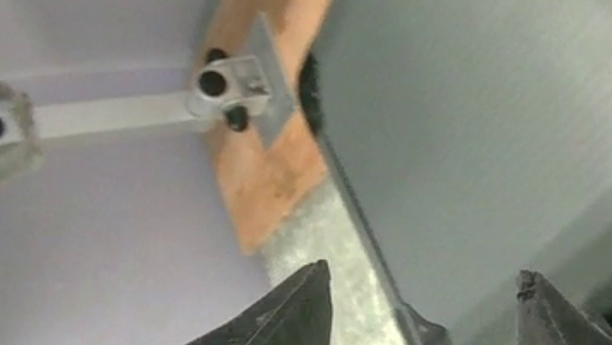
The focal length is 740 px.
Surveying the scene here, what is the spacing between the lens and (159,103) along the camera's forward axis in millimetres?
705

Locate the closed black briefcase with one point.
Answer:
[599,41]

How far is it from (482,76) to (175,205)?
65.9 cm

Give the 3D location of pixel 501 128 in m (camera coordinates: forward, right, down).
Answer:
(0.287, 0.078, -0.017)

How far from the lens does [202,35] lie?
3.005 feet

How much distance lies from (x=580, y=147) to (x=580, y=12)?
4.7cm

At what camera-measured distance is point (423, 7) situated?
32.1 centimetres

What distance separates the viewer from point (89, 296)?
2.761 feet

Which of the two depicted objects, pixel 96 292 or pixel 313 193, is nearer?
pixel 313 193

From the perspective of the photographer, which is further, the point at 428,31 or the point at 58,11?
the point at 58,11

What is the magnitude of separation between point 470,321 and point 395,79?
4.69 inches

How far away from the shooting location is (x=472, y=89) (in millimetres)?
300

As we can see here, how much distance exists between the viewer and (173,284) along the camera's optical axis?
873mm

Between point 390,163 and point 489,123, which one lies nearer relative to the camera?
point 489,123

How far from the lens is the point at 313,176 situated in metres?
0.670

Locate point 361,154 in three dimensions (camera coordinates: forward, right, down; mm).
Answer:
(396, 31, -9)

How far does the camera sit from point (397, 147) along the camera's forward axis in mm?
361

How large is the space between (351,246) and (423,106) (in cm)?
33.6
